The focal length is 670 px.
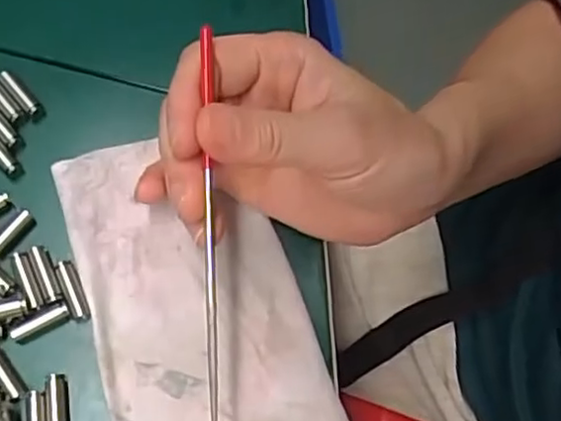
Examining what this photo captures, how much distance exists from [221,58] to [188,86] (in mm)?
18

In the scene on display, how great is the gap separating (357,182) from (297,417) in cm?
9.4

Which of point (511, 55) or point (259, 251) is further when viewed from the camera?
point (511, 55)

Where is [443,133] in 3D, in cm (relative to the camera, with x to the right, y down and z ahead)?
(6.0, -2.8, 26.3)

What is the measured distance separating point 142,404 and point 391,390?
0.305 metres

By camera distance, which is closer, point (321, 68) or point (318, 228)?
point (321, 68)

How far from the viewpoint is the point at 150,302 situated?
26.5 cm

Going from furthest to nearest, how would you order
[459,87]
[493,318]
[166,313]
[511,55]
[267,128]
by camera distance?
[493,318], [511,55], [459,87], [166,313], [267,128]

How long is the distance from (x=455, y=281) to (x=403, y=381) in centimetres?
9.5

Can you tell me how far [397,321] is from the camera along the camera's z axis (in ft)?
1.554

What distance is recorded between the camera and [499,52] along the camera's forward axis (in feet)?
1.147

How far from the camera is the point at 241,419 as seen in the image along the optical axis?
25.3cm

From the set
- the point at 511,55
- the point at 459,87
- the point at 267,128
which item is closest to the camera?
the point at 267,128

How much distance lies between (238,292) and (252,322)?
0.51 inches

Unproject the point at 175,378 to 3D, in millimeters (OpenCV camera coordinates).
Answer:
(-41, 66, 256)

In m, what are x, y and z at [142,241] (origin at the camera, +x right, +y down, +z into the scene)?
(-0.057, 0.013, 0.273)

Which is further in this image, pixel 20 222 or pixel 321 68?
pixel 20 222

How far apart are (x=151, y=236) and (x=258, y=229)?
4.5 cm

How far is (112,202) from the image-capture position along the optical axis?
0.904ft

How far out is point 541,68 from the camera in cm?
33.6

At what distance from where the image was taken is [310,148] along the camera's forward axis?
0.221 metres

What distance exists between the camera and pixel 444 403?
45.5 cm

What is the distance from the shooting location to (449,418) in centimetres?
45.6
